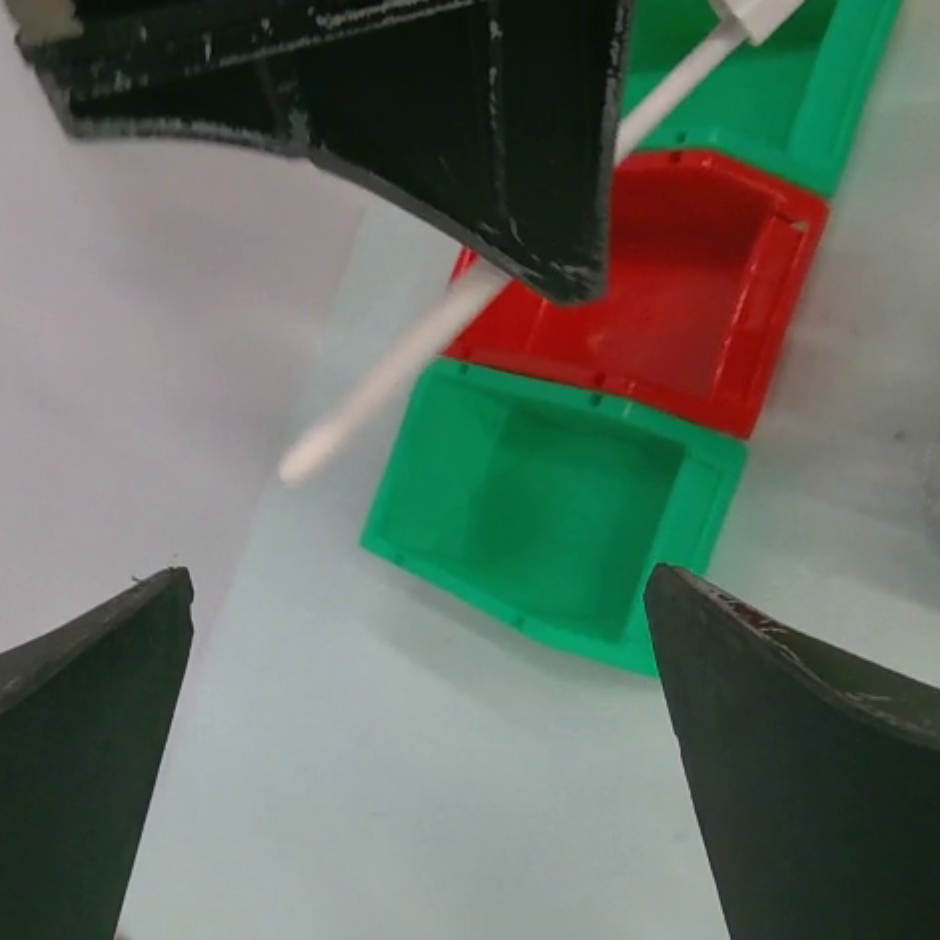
- tool tip to the green plastic bin at (533, 495), distance please
Measure in centimeters. Round it.
- 34cm
- gripper pushed 19cm where it points... still short of the red plastic bin at (715, 240)? (yes/no)
- Yes
- Does the red plastic bin at (715, 240) lie left or right of the jaws?
- Right
